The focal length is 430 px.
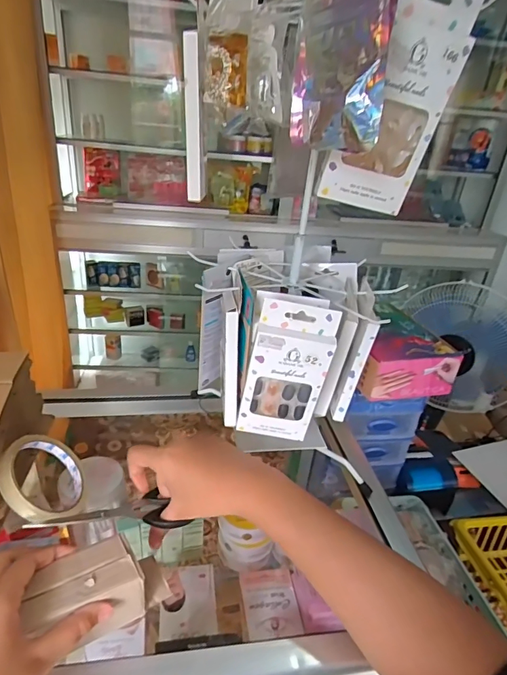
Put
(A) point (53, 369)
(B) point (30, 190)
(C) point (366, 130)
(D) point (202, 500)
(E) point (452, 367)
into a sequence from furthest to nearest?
1. (A) point (53, 369)
2. (B) point (30, 190)
3. (E) point (452, 367)
4. (D) point (202, 500)
5. (C) point (366, 130)

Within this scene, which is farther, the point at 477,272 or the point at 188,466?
the point at 477,272

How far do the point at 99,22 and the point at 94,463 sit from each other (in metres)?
1.781

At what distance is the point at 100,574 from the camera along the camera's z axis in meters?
0.325

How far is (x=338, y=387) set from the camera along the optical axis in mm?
465

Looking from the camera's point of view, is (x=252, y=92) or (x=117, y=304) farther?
(x=117, y=304)

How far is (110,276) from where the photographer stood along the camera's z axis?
1832mm

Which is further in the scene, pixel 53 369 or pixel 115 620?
pixel 53 369

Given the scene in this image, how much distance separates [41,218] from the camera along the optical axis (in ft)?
4.675

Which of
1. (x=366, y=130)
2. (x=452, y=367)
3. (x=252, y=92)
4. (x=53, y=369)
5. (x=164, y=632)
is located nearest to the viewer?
(x=366, y=130)

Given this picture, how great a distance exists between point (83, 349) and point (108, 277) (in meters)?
0.607

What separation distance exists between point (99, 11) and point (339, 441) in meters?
1.872

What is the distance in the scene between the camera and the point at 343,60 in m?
0.273

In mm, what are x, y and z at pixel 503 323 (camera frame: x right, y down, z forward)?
(707, -37, 1248)

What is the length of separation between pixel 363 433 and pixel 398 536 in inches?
9.83

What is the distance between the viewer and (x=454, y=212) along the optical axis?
2228 millimetres

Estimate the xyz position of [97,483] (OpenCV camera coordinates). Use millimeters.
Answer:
(-220, 206, 591)

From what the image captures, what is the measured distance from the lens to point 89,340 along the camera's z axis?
226.3cm

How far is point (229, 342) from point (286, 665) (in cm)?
26.8

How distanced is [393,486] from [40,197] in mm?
1370

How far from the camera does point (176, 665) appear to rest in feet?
1.059

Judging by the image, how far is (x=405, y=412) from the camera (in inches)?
26.98

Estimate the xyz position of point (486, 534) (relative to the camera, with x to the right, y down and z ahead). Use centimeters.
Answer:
(38.0, 32.3, 69.7)
